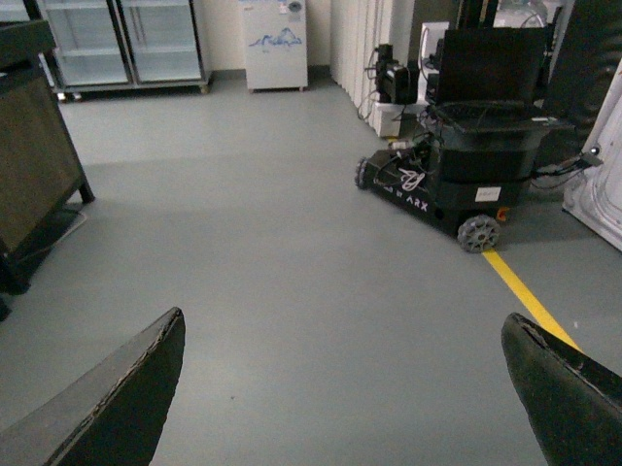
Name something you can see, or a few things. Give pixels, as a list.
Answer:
- dark cabinet (34, 165)

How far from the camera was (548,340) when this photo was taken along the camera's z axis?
0.278 ft

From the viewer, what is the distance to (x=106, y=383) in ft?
0.234

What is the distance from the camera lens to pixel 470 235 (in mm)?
1291

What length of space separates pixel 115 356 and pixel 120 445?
0.054ft

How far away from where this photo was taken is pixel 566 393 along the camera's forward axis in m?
0.078

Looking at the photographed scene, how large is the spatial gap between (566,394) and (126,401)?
8.7cm

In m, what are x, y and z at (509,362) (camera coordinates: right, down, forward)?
(0.050, 0.032, 0.097)

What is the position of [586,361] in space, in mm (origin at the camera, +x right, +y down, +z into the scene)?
(56, 25, 79)

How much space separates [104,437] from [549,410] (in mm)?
89

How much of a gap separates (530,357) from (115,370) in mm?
89

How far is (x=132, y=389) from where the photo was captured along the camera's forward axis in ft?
0.247

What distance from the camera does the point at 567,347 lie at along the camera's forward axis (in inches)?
3.28

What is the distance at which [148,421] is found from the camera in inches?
3.23

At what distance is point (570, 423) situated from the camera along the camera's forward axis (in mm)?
77
